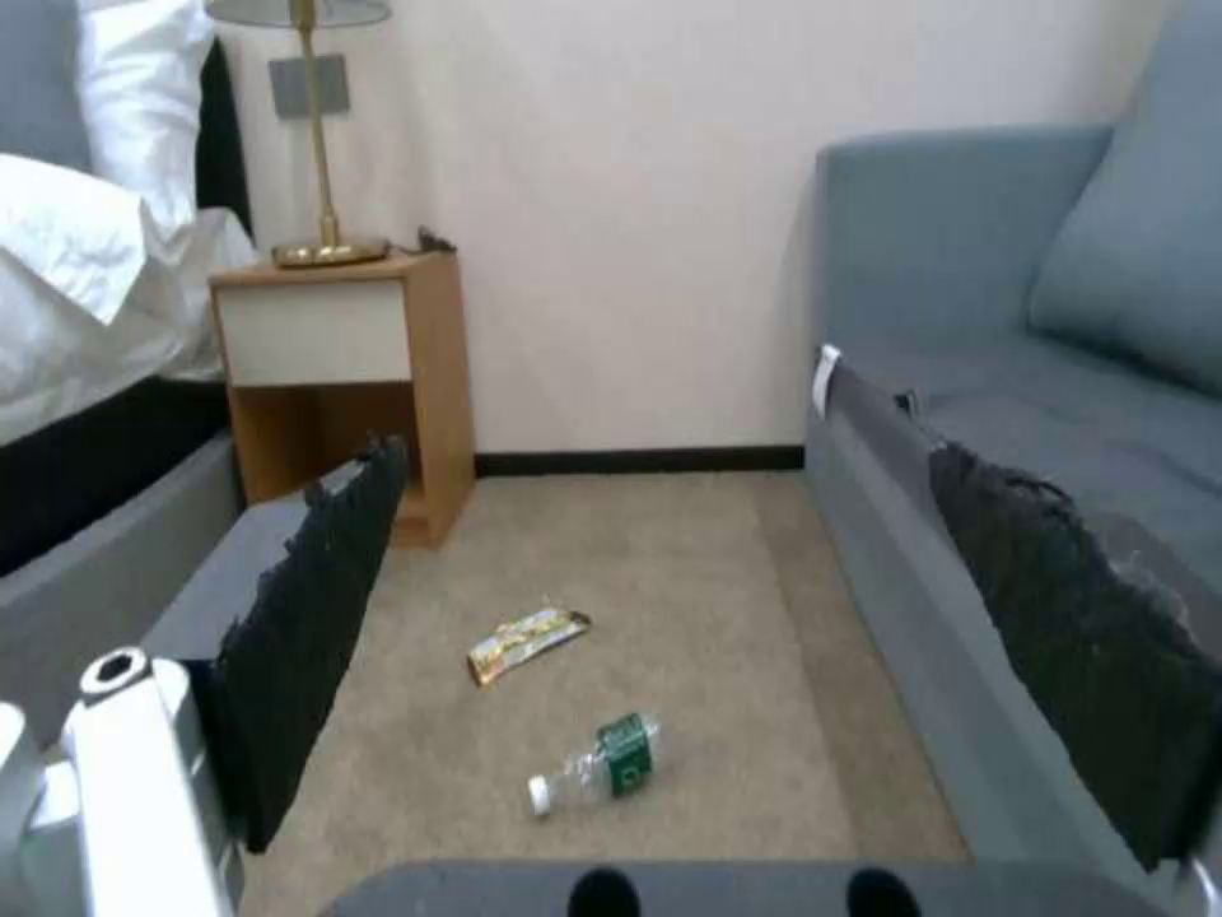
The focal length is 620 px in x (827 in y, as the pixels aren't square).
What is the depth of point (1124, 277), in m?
0.945
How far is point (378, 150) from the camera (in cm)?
142.7
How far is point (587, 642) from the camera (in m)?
1.016
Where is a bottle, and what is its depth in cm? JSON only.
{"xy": [605, 772], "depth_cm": 74.7}
